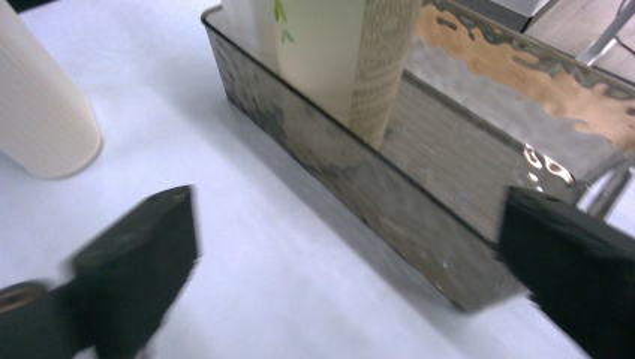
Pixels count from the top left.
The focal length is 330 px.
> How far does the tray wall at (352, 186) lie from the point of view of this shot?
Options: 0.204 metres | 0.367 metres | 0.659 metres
0.204 metres
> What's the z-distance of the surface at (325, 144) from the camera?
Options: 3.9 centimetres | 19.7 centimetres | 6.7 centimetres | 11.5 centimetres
19.7 centimetres
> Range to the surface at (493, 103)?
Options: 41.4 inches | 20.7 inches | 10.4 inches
10.4 inches
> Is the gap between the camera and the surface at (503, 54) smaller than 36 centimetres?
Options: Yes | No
Yes
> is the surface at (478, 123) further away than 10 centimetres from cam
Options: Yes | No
Yes
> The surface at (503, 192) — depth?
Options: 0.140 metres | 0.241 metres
0.241 metres
